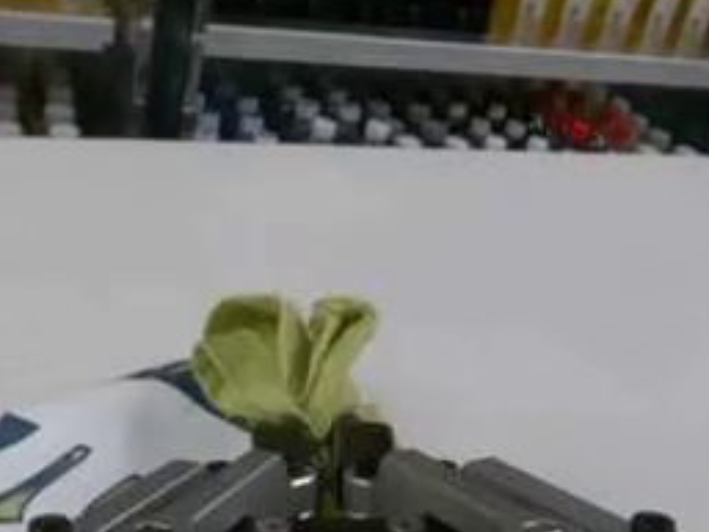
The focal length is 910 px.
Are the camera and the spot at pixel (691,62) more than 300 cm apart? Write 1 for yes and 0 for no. 0
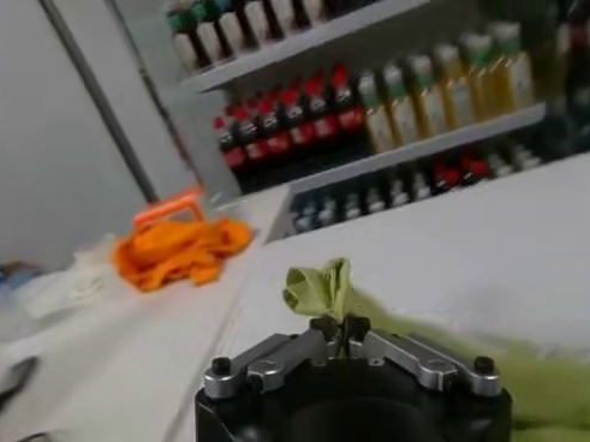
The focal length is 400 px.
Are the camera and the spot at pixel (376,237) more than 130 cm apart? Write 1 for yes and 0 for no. 0
